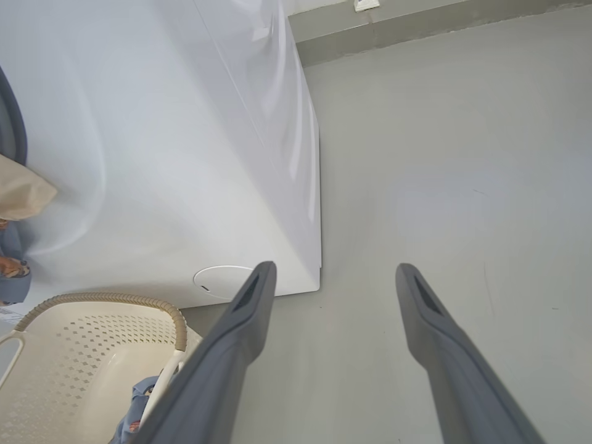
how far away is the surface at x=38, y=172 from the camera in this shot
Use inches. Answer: 12.1 inches
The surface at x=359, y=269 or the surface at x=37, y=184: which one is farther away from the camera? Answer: The surface at x=359, y=269
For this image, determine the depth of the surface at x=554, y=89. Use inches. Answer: 23.0 inches
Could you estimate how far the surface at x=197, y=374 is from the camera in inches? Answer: 3.1 inches
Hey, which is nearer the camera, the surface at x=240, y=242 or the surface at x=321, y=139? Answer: The surface at x=240, y=242
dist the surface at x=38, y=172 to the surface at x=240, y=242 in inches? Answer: 8.0 inches
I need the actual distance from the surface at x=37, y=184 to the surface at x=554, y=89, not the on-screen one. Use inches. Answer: 34.3 inches
